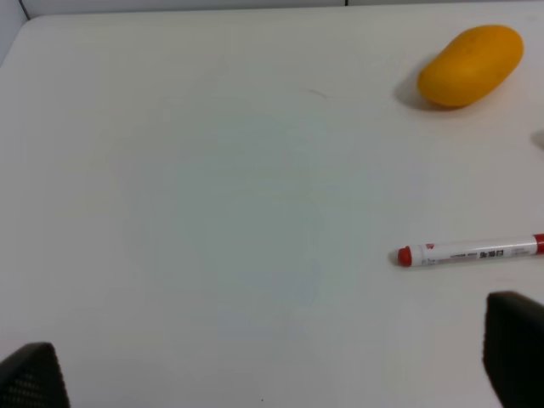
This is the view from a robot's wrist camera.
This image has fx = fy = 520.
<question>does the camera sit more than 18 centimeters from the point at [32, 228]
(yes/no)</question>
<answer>yes</answer>
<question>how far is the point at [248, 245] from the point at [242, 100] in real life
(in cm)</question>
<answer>approximately 18.7 centimeters</answer>
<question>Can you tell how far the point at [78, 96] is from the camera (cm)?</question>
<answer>approximately 54.9 centimeters</answer>
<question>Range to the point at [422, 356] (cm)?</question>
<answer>approximately 35.7 centimeters</answer>
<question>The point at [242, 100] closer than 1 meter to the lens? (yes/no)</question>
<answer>yes</answer>
